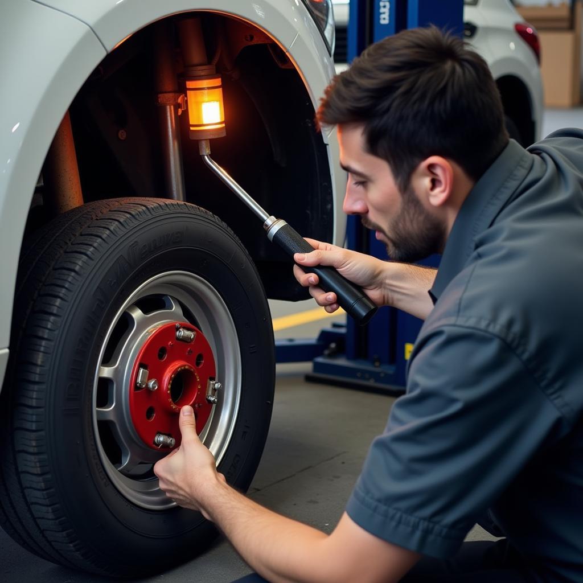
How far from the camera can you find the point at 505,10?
179 inches

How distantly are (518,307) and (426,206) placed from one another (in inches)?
10.4

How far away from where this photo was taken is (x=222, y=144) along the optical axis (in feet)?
7.62

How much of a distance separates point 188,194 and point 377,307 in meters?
0.73

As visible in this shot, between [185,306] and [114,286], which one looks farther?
[185,306]

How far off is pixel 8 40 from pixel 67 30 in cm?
10

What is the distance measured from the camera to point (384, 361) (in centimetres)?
326

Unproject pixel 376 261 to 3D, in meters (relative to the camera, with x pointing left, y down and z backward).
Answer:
(-0.18, -0.07, -1.95)

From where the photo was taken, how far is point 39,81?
1.46m

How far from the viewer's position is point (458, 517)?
3.62 feet

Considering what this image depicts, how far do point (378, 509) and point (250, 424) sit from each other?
2.87ft

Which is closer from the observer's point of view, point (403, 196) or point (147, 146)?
point (403, 196)

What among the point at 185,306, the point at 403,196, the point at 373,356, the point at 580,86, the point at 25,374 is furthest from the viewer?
the point at 580,86

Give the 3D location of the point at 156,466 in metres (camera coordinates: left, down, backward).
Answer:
(0.24, 0.32, -1.61)

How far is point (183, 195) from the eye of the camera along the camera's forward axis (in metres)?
2.08

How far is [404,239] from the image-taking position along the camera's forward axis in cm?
134

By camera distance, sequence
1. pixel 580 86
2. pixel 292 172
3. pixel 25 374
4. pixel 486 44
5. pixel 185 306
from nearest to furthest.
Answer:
pixel 25 374 → pixel 185 306 → pixel 292 172 → pixel 486 44 → pixel 580 86

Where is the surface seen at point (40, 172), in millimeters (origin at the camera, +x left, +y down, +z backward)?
(469, -223, -1666)

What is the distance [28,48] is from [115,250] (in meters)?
0.38

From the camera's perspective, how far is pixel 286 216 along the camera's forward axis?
2328mm

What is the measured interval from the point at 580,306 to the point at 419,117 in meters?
0.34

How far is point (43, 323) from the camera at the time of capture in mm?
1530
